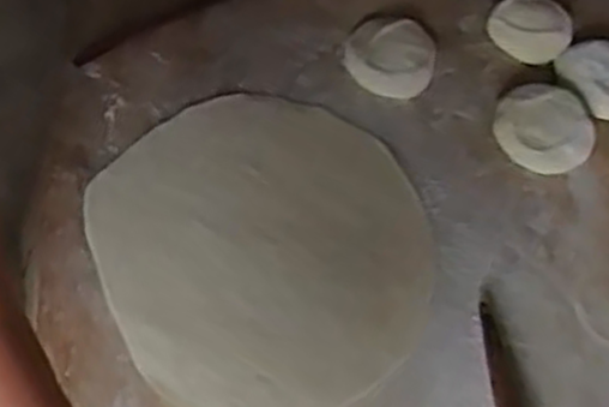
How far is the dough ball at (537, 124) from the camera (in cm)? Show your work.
Edges: (491, 129), (595, 129)
Real size ≈ 7.8 cm
Size in pixels = 595 - 491 = 104 px
Focal length ≈ 940 px
Distance from the camera = focal length × real size / size in pixels = 940 × 7.8 / 104 = 70.5 cm
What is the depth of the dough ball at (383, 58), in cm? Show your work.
Edges: (342, 58), (435, 58)
Real size ≈ 7.3 cm
Size in pixels = 435 - 342 = 93 px
Distance from the camera = focal length × real size / size in pixels = 940 × 7.3 / 93 = 73.8 cm
